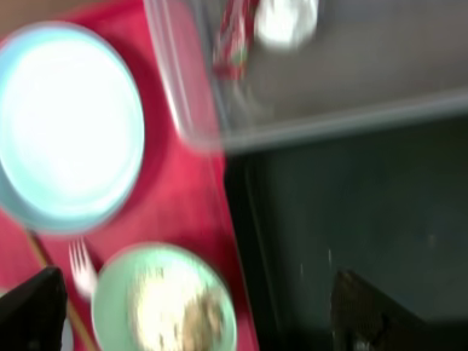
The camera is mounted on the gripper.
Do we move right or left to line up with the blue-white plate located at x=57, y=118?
Hmm, left.
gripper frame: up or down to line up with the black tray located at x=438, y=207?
In the tool frame, the vertical direction toward the black tray located at x=438, y=207 is down.
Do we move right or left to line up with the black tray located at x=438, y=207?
Hmm, right.
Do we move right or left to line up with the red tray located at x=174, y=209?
Hmm, left.
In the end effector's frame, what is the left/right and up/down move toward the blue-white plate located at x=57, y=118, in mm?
Move 133 mm to the left and 61 mm down.
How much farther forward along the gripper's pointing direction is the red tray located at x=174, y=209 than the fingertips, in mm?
That'd be 215 mm.
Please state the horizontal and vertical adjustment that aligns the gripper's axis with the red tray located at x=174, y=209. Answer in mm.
The alignment correction needed for the red tray located at x=174, y=209 in the end effector's frame is 21 mm to the left and 125 mm down.
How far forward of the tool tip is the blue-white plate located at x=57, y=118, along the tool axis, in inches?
10.7 in along the approach axis.
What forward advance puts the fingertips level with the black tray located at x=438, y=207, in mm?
Roughly 167 mm.
